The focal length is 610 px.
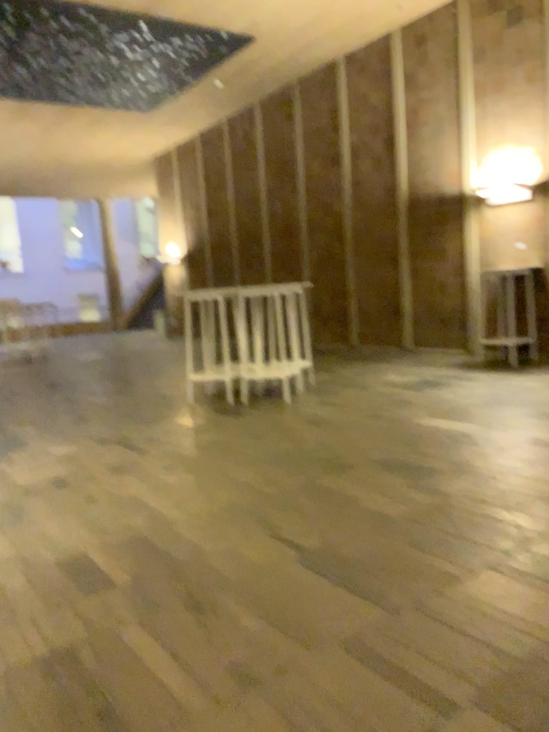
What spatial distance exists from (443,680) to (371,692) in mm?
210

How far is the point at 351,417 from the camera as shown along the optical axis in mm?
4895

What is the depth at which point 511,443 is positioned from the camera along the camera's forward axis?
13.0ft

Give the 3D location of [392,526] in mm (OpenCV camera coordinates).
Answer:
(542, 769, 2812)

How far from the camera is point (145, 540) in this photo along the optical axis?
2828 millimetres

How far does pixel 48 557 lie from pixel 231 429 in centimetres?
222

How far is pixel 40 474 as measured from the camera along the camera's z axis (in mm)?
3924

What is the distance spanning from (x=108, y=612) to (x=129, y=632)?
0.17m

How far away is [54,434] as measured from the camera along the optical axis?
4.93 metres

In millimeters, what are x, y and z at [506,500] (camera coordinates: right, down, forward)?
(1148, 702, 3031)

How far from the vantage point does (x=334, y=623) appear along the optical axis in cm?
206

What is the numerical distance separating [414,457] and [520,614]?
177 cm

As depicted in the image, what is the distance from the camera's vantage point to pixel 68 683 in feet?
6.02

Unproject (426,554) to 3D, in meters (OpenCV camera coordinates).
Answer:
(0.62, 0.80, 2.50)

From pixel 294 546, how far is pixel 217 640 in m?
0.74

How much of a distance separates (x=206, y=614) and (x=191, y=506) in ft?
3.62

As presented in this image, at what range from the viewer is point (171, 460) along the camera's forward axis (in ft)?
13.4

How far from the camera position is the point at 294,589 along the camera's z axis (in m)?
2.31
